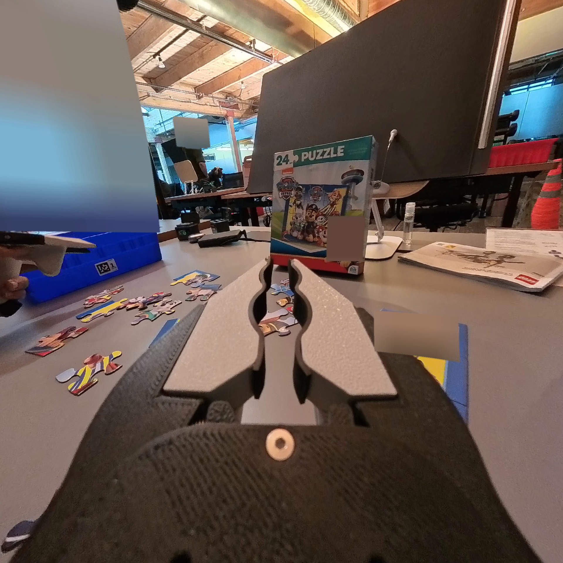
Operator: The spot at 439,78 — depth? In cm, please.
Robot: That's 35.2 cm.
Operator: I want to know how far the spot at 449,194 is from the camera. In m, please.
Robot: The spot at 449,194 sits about 1.604 m away.
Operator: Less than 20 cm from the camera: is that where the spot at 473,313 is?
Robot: no
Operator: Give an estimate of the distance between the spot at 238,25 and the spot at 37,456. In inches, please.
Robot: About 165.3 in, straight-line.
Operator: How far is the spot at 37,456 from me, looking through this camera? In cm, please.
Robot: 18.4 cm or so.
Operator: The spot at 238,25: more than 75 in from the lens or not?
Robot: yes
